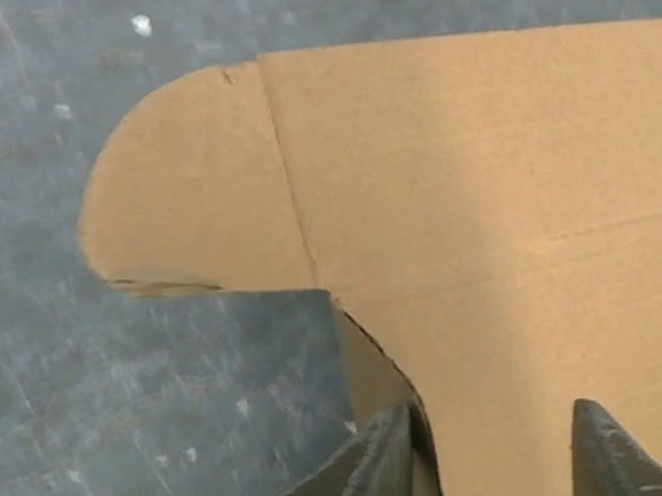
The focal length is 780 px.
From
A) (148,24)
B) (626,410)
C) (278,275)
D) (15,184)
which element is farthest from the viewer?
(148,24)

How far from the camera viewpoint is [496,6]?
42.1 cm

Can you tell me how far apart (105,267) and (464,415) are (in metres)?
0.093

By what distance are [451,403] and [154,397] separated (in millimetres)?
155

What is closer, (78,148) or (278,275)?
(278,275)

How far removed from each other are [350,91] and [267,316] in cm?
15.2

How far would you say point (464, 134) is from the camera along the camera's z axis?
207 mm

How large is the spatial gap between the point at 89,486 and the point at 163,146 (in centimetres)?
16.2

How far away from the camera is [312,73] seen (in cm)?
20.5

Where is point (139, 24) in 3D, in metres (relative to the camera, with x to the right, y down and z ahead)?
(-0.081, -0.098, 0.382)

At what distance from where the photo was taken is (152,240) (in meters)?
0.188

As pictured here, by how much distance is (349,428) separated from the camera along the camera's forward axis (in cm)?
32.2

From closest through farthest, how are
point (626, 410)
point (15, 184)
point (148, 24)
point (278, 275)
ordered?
point (278, 275), point (626, 410), point (15, 184), point (148, 24)

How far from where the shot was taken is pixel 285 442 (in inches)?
12.47

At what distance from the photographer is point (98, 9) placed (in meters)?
0.382

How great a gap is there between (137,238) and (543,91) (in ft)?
0.370

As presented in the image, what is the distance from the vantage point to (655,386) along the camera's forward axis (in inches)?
8.51

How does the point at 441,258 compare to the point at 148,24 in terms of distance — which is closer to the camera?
the point at 441,258

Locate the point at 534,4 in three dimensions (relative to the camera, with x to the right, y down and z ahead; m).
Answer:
(0.112, -0.133, 0.426)

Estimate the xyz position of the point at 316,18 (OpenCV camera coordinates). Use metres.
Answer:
(-0.004, -0.110, 0.399)

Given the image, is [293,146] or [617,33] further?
[617,33]

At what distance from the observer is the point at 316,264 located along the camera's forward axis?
19.4cm
